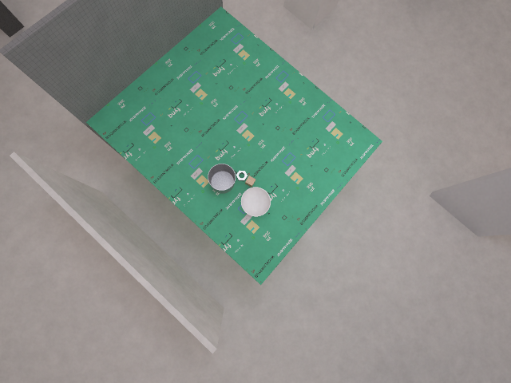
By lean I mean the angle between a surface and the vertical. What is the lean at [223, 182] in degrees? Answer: 90°
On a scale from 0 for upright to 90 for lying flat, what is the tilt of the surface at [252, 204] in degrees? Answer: 89°
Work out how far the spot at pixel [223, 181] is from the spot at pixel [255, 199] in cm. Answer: 14 cm
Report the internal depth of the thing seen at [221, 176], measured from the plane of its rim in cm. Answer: 8 cm
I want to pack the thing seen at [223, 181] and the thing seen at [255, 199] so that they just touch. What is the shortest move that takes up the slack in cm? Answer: 5 cm
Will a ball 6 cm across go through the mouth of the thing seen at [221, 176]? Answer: yes
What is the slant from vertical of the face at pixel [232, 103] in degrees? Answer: 90°
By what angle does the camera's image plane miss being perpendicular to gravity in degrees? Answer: 12°
